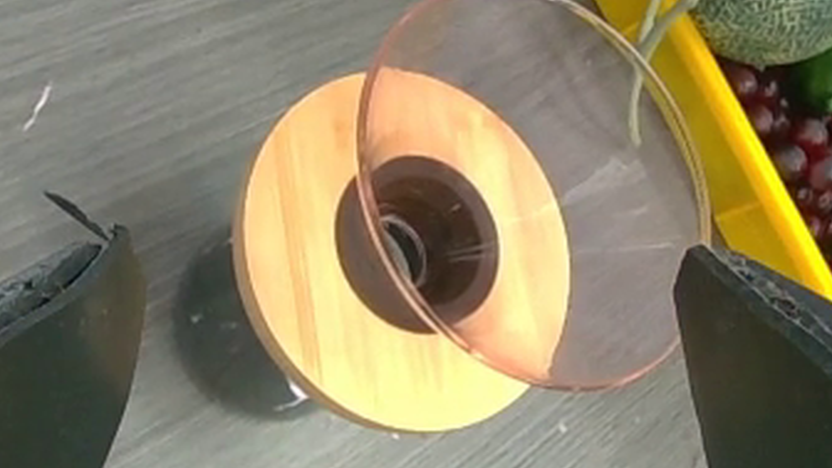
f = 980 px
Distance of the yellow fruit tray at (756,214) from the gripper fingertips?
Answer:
17.4 in
